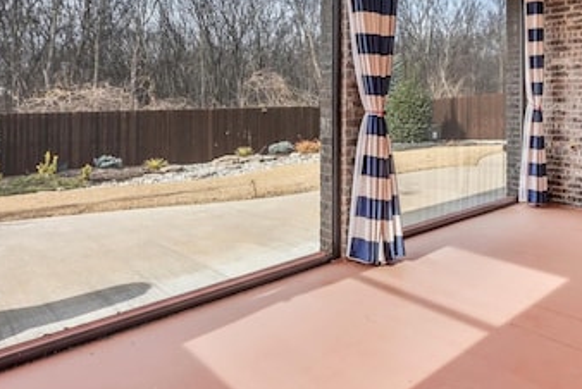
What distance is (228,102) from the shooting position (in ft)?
10.8

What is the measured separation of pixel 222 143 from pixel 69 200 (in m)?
0.93

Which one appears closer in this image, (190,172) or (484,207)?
(190,172)

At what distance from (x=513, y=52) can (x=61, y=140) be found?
4.61m

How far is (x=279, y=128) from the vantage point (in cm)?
360

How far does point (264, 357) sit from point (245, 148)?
1425 millimetres

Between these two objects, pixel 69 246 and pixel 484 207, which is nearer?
pixel 69 246

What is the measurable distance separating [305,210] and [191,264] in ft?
3.18

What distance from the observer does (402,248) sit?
147 inches

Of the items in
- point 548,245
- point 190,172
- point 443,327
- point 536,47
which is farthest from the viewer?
point 536,47

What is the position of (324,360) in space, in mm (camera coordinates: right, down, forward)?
(166, 743, 2468)

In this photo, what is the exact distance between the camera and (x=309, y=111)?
3697 mm

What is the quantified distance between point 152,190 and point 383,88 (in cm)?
166

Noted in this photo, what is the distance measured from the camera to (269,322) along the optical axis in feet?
9.43

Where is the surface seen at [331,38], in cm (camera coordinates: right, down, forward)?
(30, -113, 361)

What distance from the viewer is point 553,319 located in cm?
273

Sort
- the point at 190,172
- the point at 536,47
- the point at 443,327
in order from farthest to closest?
the point at 536,47 → the point at 190,172 → the point at 443,327

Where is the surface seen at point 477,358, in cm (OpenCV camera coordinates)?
(86, 74, 240)

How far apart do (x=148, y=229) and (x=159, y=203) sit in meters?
0.16

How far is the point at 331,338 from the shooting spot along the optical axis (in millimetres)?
2675

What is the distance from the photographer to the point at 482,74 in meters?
5.07

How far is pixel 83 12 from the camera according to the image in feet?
8.73
